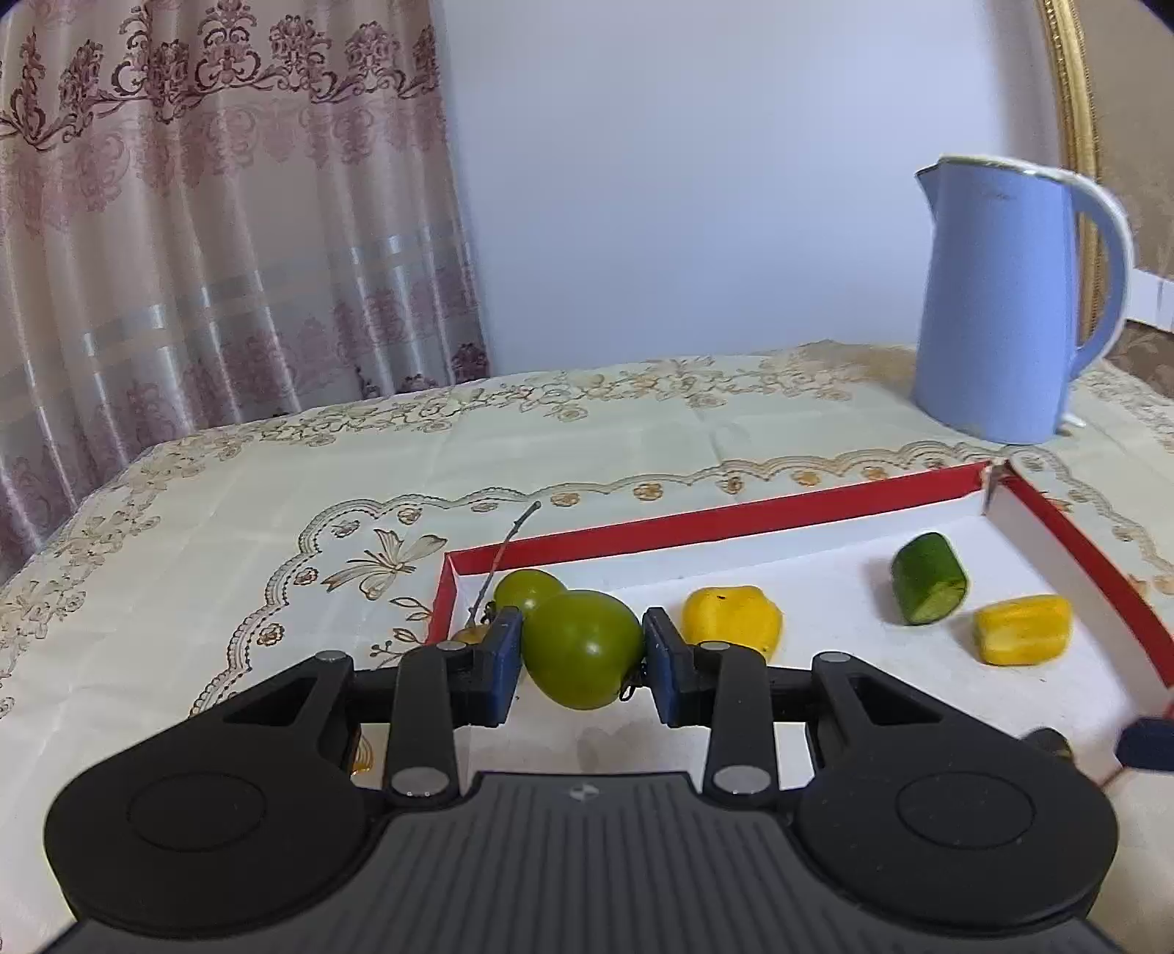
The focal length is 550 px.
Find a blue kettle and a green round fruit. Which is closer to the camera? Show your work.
Blue kettle: pixel (1000, 356), depth ≈ 33.3 cm
Green round fruit: pixel (580, 641), depth ≈ 12.7 cm
Comparison: 12.7 < 33.3
Closer to the camera: green round fruit
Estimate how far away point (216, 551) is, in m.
0.340
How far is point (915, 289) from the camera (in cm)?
91.5
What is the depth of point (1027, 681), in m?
0.173
